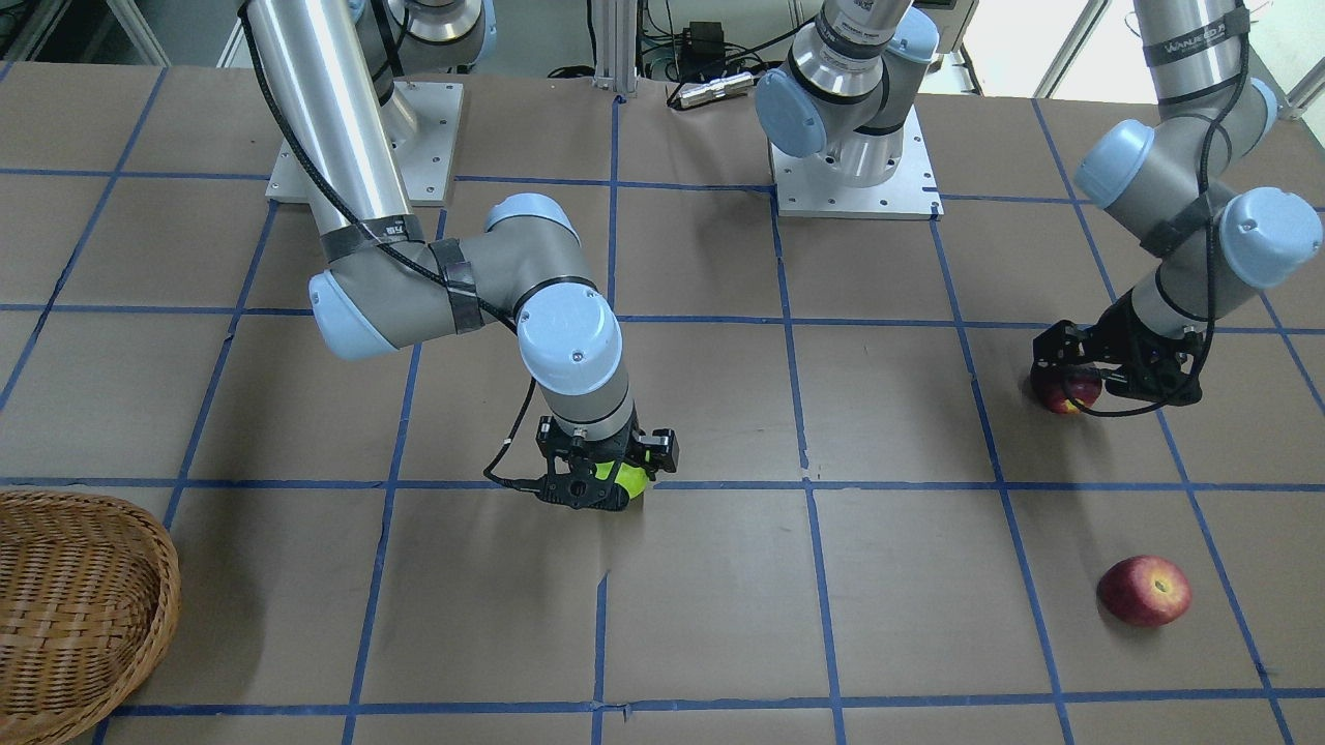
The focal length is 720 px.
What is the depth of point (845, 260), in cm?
104.6
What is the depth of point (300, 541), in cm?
80.4
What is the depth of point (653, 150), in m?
1.14
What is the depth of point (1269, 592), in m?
0.83
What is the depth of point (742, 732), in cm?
72.7
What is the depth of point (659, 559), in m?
0.81
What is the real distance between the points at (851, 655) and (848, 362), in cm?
36.9
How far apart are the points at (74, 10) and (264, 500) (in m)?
2.68
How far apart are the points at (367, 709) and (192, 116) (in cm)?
94.8
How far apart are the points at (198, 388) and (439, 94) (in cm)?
57.7
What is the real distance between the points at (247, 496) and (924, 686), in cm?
78.1
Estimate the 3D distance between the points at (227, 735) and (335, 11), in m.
0.67
